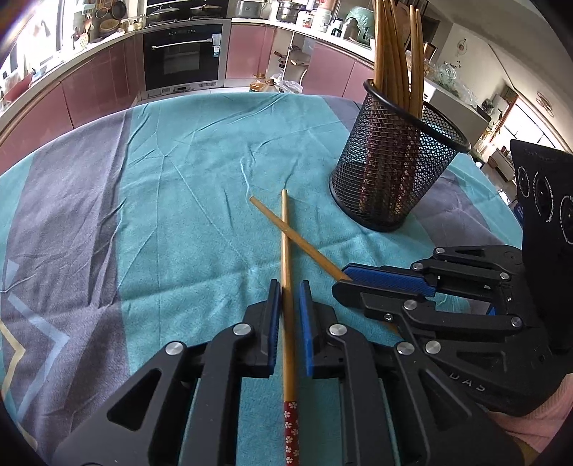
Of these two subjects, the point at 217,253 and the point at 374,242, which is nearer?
the point at 217,253

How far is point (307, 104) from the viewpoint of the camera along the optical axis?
0.247 metres

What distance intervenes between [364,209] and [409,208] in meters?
0.038

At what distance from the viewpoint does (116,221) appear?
0.119 meters

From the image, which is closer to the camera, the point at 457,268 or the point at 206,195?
the point at 457,268

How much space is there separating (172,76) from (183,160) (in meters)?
2.190

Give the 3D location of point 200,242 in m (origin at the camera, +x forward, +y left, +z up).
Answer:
(0.127, 0.054, -0.006)

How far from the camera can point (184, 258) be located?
0.391 ft

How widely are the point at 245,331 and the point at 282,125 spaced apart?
0.207 m

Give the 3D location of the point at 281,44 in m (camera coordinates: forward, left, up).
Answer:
(1.292, 0.055, 1.504)

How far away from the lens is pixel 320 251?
0.143m

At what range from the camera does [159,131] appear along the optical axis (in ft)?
0.574

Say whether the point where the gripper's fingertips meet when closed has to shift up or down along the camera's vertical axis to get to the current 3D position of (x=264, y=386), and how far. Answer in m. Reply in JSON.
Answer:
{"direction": "down", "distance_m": 0.042}

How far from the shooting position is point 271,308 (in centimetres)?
9.2

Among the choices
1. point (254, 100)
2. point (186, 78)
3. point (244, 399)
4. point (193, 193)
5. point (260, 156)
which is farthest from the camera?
point (186, 78)

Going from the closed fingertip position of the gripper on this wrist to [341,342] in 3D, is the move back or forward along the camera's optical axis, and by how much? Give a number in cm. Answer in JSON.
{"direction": "back", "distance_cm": 6.2}

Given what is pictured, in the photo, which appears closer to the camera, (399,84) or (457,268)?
(457,268)

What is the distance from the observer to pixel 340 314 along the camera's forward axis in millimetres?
121

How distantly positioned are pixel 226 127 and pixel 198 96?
7.0cm

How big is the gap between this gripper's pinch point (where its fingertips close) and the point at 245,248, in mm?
36

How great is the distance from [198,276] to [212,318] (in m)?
0.026

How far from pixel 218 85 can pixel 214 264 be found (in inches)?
91.08

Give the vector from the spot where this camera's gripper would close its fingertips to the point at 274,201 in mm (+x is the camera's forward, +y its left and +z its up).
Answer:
(27, 10, 57)

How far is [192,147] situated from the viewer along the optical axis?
0.567 ft

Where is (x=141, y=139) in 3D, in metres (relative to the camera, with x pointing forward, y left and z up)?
(0.165, 0.142, 0.089)

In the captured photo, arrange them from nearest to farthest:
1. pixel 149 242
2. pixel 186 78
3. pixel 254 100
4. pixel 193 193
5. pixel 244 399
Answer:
pixel 244 399 < pixel 149 242 < pixel 193 193 < pixel 254 100 < pixel 186 78

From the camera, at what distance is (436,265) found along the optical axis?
0.361ft
